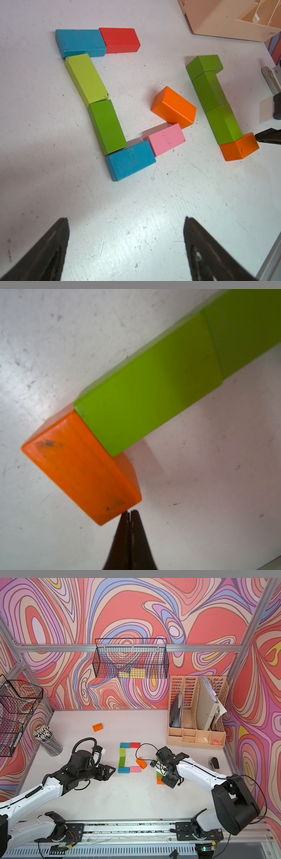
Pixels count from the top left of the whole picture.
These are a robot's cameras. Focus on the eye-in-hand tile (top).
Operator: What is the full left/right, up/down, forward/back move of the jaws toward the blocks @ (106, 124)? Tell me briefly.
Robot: 22 mm to the left, 17 mm up and 114 mm forward in the hand's frame.
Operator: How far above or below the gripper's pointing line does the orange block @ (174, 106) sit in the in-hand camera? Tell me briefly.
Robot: Jog 25 mm up.
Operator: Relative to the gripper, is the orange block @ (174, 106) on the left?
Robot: no
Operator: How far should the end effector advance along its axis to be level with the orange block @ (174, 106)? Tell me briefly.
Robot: 155 mm along the approach axis.
